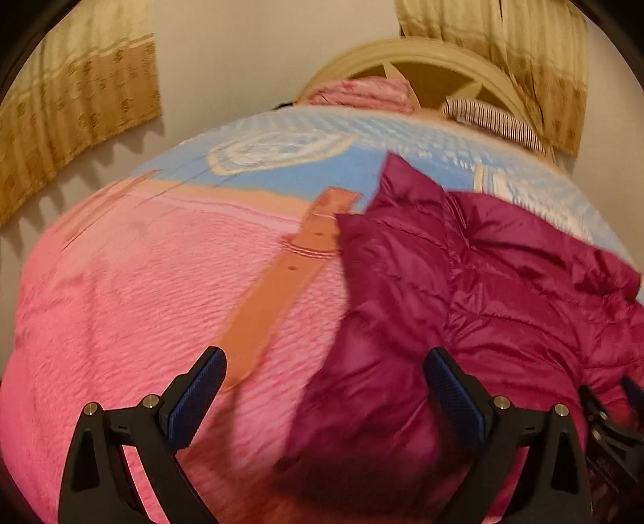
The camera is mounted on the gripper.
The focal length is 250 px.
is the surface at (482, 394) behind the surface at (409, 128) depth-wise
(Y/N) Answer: N
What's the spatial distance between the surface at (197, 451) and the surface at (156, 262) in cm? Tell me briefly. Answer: About 18.1 centimetres, straight-line.
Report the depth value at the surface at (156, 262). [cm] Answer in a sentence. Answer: It's 20.3 centimetres away.
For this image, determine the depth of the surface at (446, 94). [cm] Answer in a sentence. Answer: It's roughly 112.2 centimetres from the lens.
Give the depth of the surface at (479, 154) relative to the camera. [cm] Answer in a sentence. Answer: The camera is 53.2 centimetres from the surface at (479, 154).
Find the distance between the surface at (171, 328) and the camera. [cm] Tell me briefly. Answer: 15.3 centimetres, roughly.
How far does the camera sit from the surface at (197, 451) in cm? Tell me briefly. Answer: Roughly 9.6 centimetres.
